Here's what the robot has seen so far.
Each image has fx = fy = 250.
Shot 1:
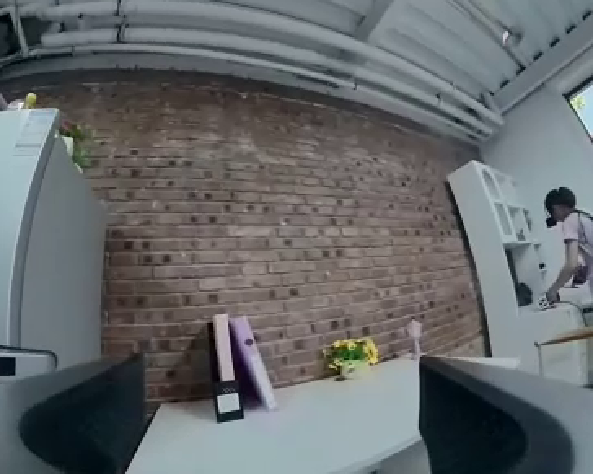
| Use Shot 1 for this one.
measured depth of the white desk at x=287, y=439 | 1.7 feet. |
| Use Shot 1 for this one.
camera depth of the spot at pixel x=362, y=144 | 5.8 feet. |
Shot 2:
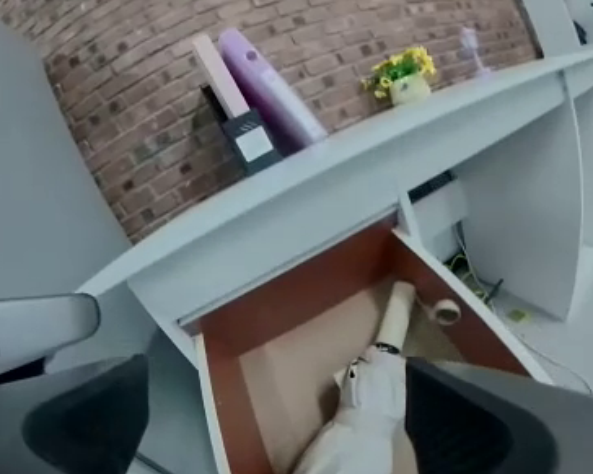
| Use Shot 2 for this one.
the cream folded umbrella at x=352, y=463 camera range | 0.6 feet. |
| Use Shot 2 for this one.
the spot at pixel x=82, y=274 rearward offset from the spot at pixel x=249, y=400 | 0.3 feet. |
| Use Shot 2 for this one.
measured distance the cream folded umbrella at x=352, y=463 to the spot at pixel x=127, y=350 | 1.6 feet. |
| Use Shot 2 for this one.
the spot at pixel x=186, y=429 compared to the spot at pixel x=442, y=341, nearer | The spot at pixel x=442, y=341. |
